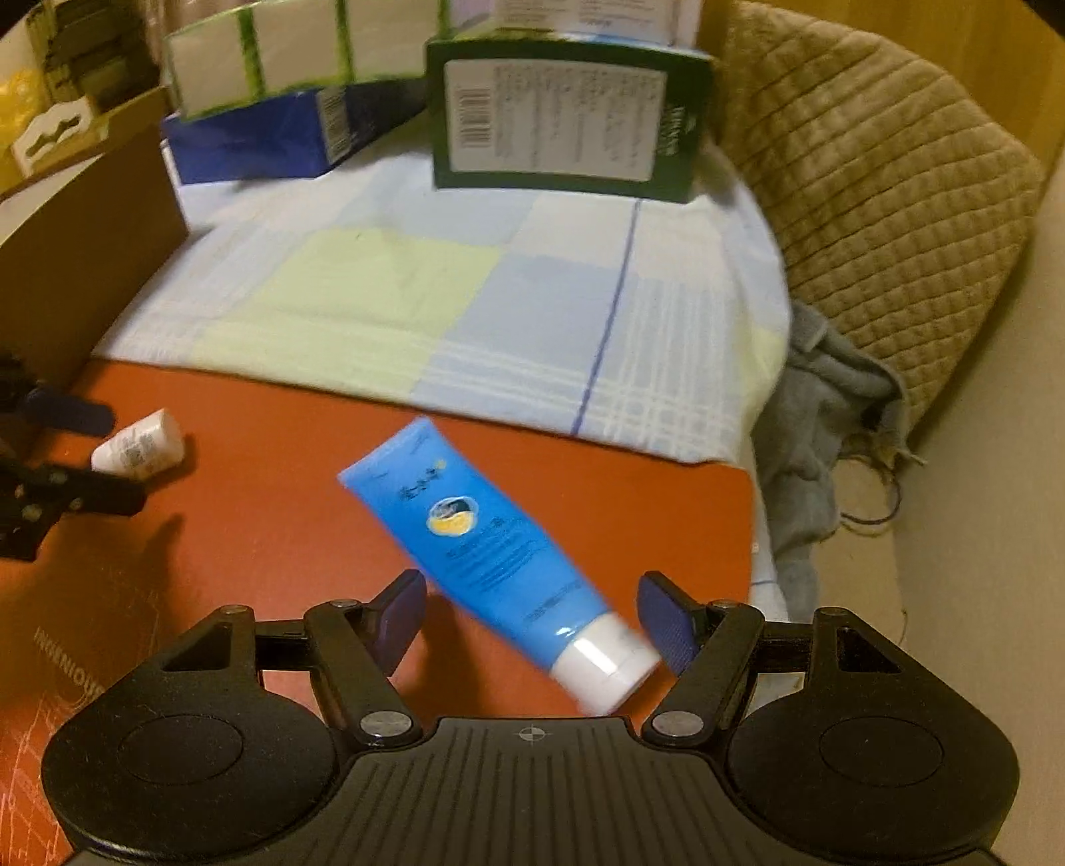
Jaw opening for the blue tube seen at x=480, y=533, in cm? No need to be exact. Around 4 cm.
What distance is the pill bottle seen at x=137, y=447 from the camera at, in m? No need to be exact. Around 0.18 m.
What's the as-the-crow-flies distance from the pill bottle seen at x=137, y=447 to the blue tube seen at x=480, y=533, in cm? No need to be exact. Around 17 cm.
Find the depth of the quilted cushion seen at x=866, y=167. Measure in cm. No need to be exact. Around 36 cm.
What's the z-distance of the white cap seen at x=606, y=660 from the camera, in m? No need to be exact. Around 0.13 m.
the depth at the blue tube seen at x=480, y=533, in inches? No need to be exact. Around 7 in.
